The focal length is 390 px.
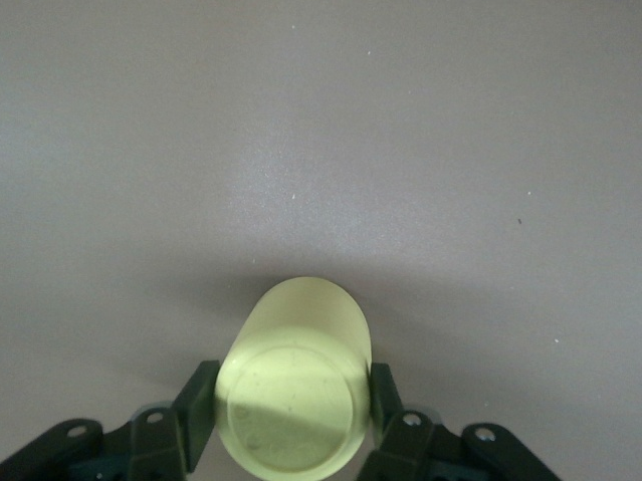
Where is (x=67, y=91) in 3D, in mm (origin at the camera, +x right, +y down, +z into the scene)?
(-147, -87, 225)

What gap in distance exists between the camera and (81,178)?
223 millimetres

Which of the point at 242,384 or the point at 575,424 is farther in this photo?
the point at 575,424

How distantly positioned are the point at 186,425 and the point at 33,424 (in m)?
0.17

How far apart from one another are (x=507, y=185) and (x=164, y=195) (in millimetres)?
193

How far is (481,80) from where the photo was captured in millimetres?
218

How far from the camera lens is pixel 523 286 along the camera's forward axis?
213 millimetres

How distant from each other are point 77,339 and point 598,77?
33.0 cm

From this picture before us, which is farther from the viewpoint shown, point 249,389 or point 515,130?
point 515,130

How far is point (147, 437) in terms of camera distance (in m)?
0.11

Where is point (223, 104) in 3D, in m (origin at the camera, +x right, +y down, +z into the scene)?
(-0.056, -0.078, 0.222)

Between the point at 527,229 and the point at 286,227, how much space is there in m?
0.13

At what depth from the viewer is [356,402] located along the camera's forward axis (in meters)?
0.13

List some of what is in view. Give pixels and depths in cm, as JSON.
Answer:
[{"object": "yellow cup", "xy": [295, 392], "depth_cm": 13.1}]

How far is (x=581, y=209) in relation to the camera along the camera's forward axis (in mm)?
213

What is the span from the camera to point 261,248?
218 mm

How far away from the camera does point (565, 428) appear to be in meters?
0.21

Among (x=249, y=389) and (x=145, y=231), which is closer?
(x=249, y=389)
